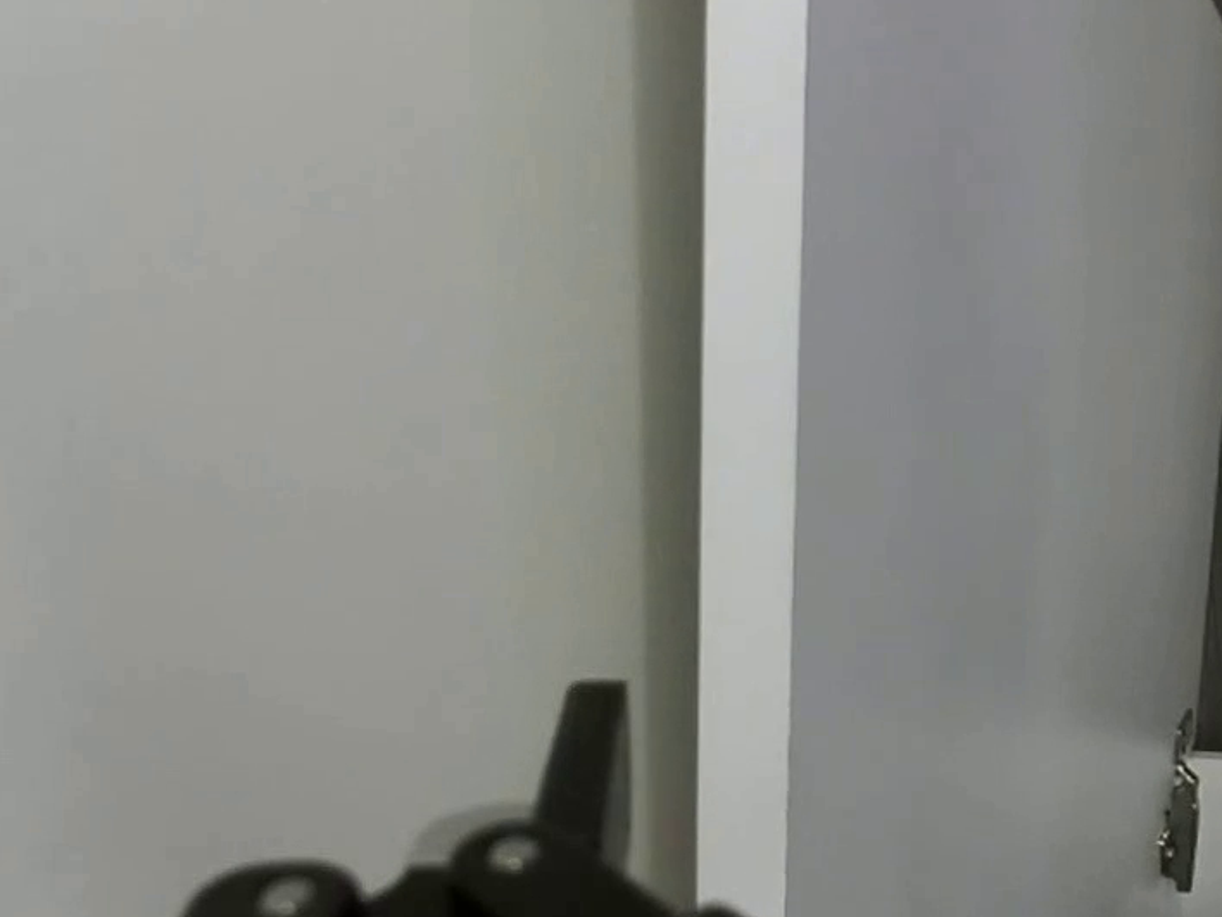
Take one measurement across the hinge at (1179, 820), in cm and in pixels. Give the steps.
Real size ≈ 12.8 cm
Edge pixels: (1173, 884), (1191, 710)
Size in pixels = √((1191 − 1173)² + (884 − 710)²) = 175 px
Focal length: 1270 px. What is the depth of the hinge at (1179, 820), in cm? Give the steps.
Distance = focal length × real size / size in pixels = 1270 × 12.8 / 175 = 92.9 cm
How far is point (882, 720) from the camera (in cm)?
28.0
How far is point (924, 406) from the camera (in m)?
0.293
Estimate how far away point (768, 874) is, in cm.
23.5
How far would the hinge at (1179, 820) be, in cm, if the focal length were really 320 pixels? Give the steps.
Distance = focal length × real size / size in pixels = 320 × 12.8 / 175 = 23.4 cm
